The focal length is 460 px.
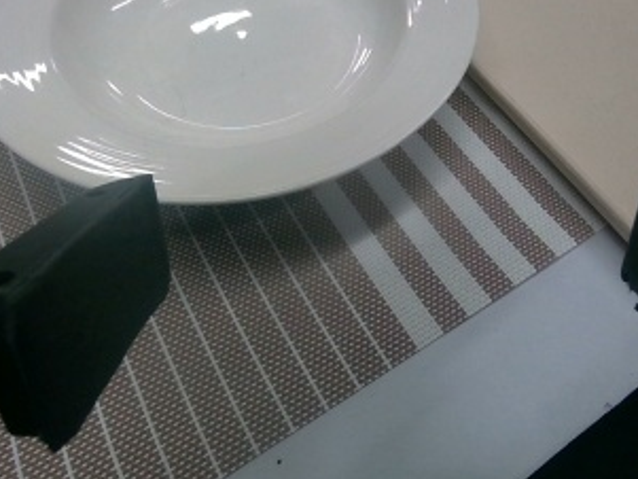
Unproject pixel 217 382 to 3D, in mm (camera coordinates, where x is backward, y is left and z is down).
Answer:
(-157, 33, 47)

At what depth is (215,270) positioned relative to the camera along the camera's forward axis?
0.18m

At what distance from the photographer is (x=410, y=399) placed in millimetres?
152

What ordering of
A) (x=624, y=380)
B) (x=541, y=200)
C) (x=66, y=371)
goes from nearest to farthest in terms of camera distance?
(x=66, y=371), (x=624, y=380), (x=541, y=200)

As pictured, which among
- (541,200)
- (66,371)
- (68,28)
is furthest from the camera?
(68,28)

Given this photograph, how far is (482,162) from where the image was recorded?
19.4cm

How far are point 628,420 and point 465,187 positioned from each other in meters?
0.10

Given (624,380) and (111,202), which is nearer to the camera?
(111,202)

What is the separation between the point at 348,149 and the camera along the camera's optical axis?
16.1 centimetres

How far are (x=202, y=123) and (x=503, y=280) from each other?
0.456ft

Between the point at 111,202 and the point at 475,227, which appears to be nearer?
the point at 111,202

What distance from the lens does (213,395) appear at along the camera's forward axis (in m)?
0.15

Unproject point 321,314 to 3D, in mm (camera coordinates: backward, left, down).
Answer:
(-166, -1, 27)

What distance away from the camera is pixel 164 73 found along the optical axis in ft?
0.70

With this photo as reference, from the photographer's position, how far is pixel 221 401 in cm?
15.4

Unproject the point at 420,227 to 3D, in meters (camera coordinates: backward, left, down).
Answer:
(-0.180, -0.041, -0.005)

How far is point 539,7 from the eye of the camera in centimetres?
23.3

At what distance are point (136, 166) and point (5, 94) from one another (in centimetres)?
6.1

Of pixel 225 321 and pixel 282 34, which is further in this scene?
pixel 282 34

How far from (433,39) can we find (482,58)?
4.7 cm

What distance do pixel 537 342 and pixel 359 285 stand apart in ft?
0.22

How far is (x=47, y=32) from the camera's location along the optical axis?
20.2 centimetres

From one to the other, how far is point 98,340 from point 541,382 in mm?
140
